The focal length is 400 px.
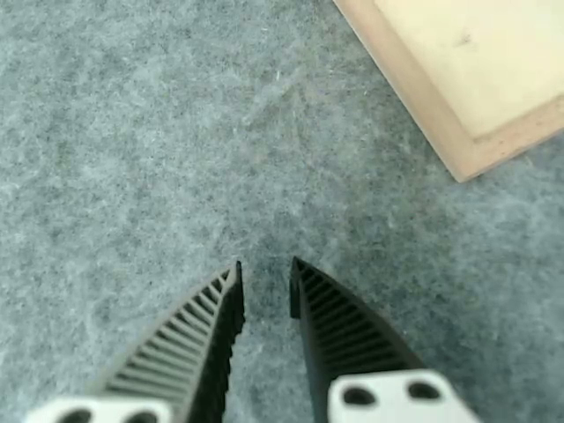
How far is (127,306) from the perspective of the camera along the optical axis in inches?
5.62

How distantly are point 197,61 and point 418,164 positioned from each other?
91 mm

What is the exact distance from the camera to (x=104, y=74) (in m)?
0.16

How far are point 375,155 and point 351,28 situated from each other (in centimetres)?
5.0

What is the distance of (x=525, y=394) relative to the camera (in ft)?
0.42

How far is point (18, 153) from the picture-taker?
154mm

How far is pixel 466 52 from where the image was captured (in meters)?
0.14

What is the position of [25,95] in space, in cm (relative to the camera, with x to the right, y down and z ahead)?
(-9.6, -4.3, 15.7)

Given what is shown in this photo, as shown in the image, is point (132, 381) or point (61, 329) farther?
point (61, 329)

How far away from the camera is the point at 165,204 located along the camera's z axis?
0.482 feet

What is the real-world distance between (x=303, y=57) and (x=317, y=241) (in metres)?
0.07

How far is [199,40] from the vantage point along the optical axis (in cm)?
15.5

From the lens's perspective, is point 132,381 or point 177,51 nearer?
point 132,381

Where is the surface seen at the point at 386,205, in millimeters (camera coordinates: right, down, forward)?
(40, 0, 141)

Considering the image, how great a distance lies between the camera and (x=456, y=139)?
0.14m

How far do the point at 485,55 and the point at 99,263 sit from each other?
15.8 centimetres

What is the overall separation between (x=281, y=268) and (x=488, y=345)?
0.07 m

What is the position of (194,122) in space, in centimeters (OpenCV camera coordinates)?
(-2.9, -3.2, 15.0)

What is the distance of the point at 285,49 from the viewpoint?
5.98 inches

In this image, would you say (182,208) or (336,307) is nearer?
(336,307)
